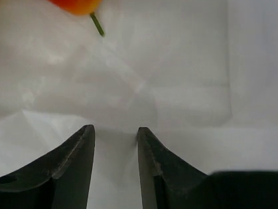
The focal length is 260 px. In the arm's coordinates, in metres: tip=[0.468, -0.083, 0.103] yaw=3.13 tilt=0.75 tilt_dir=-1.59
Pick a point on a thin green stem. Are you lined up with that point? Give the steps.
Thin green stem: at (97, 24)
Spot straight below the gripper: (118, 110)
Offset right in the picture ≈ -0.018 m
Offset up in the picture ≈ 0.071 m
Picture right, in the arm's axes = (cos(yaw), sin(yaw)) = (cos(3.13), sin(3.13)) = (-1.000, 0.012)
Picture up, in the arm's axes = (-sin(yaw), cos(yaw)) = (-0.012, -1.000)
Move = offset right × picture right + offset up × picture up = -0.018 × (-1.000, 0.012) + 0.071 × (-0.012, -1.000) = (0.017, -0.071) m
New position = tip + move = (0.468, -0.083) + (0.017, -0.071) = (0.485, -0.154) m
Length of the move = √(0.017² + (-0.071)²) = 0.073 m
Lined up (within 0.02 m)? 0.073 ≥ 0.02, so no
